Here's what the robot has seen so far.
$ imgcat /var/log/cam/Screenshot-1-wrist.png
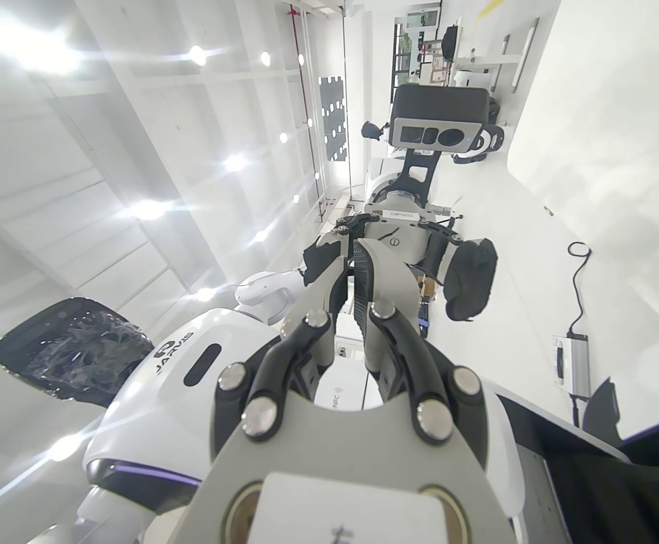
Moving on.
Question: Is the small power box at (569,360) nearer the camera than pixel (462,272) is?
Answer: No.

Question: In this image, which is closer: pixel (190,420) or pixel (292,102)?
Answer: In the depth comparison of pixel (190,420) and pixel (292,102), the closer one is pixel (190,420).

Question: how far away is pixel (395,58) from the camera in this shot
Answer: The distance between the lens and pixel (395,58) is 218.8 inches.

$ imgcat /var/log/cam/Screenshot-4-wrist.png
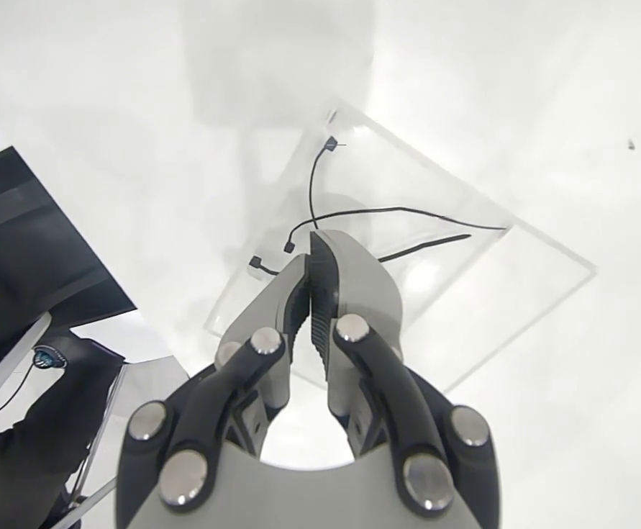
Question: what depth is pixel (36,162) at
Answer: The estimated depth of pixel (36,162) from the camera is 5.4 inches.

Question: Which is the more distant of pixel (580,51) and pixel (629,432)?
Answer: Between pixel (629,432) and pixel (580,51), the one that lies farther from the camera is pixel (629,432).

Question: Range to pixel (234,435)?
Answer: The z-distance from the camera to pixel (234,435) is 2.9 inches.

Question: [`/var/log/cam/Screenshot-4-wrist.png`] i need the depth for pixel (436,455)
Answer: The camera sees pixel (436,455) at a depth of 2.5 inches.

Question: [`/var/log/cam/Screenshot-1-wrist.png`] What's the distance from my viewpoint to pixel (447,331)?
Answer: The camera depth at pixel (447,331) is 132.1 inches.

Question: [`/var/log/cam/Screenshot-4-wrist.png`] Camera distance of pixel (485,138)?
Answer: Seen from the camera, pixel (485,138) lies at a depth of 4.7 inches.

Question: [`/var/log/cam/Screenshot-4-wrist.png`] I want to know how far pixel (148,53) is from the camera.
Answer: Pixel (148,53) appears at a camera distance of 4.5 inches.

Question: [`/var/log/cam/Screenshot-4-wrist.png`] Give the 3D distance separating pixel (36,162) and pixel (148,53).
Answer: The 3D distance between pixel (36,162) and pixel (148,53) comes to 3.0 inches.

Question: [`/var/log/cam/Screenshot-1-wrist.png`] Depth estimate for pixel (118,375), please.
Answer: The distance between the lens and pixel (118,375) is 16.9 inches.

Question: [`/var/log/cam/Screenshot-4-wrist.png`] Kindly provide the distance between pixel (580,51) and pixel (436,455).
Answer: The Euclidean distance from pixel (580,51) to pixel (436,455) measures 5.2 inches.

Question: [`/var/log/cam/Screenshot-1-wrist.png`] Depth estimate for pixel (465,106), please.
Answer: The estimated depth of pixel (465,106) from the camera is 6.2 inches.

